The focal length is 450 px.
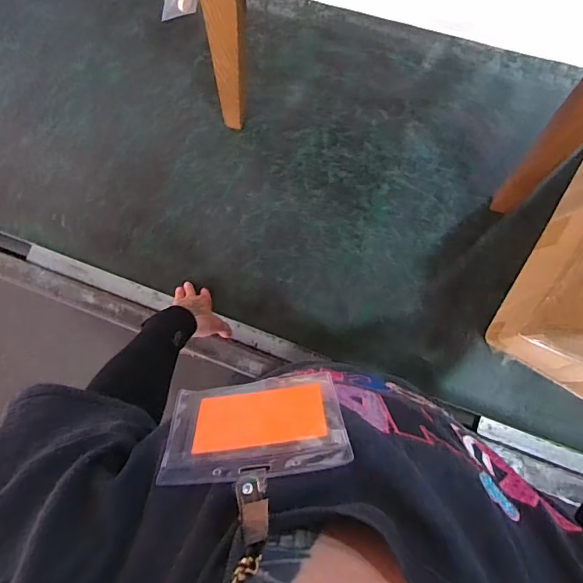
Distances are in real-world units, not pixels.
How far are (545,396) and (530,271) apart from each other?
7.93 inches

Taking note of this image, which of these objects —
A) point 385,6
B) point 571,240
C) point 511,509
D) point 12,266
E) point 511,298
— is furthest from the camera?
point 12,266

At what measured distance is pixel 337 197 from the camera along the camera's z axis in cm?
82.4

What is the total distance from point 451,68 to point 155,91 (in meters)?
0.55

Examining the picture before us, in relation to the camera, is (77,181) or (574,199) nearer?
(574,199)

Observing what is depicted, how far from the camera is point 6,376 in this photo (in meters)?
1.51

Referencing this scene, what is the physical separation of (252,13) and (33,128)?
0.49 metres

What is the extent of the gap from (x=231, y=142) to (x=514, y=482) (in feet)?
2.42

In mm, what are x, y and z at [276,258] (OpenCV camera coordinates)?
(-27, -59, 816)

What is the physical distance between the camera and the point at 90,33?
35.07 inches

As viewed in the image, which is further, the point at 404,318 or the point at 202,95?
the point at 202,95

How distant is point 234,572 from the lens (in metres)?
0.19

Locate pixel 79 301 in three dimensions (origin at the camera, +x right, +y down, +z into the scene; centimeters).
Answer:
(-38.4, 1.8, 82.3)

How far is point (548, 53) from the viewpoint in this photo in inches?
17.98

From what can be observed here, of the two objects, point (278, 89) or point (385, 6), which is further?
point (278, 89)

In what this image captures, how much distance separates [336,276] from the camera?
0.80 metres

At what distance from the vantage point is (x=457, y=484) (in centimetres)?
25.7

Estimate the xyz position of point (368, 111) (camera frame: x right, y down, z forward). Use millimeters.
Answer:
(143, -335, 849)

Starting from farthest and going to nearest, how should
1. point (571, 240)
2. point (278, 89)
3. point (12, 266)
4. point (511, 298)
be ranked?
point (278, 89) → point (12, 266) → point (511, 298) → point (571, 240)

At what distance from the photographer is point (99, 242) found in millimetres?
840

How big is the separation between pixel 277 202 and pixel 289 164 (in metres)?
0.08

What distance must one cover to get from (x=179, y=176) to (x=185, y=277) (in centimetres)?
19.3

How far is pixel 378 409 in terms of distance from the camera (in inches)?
12.27
